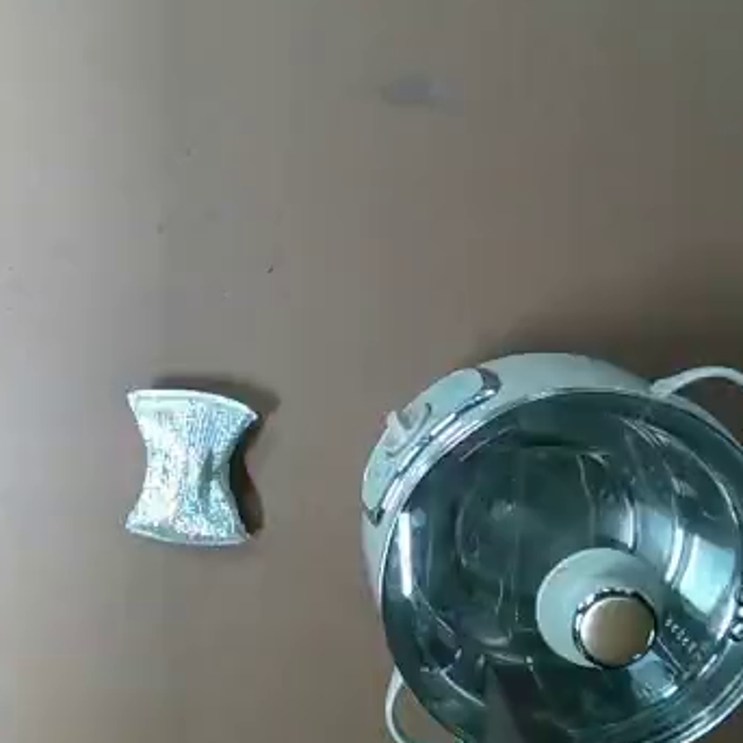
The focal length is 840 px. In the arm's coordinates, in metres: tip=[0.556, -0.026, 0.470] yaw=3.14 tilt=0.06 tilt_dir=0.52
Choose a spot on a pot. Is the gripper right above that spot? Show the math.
Pot: at (583, 583)
Spot straight below the gripper: (315, 363)
Gap right in the image: about 0.147 m
Gap up in the image: about -0.097 m
Image right, in the arm's axes = (cos(yaw), sin(yaw)) = (cos(3.14), sin(3.14)) = (-1.000, 0.002)
Image up, in the arm's axes = (-sin(yaw), cos(yaw)) = (-0.002, -1.000)
Move = gap right * image right + gap up * image up = 0.147 * (-1.000, 0.002) + (-0.097) * (-0.002, -1.000) = (-0.147, 0.097) m
Goal = tip + move = (0.556, -0.026) + (-0.147, 0.097) = (0.409, 0.071) m
Length of the move = sqrt((-0.147)^2 + 0.097^2) = 0.176 m
Lined up (within 0.02 m)? 0.176 >= 0.02, so no
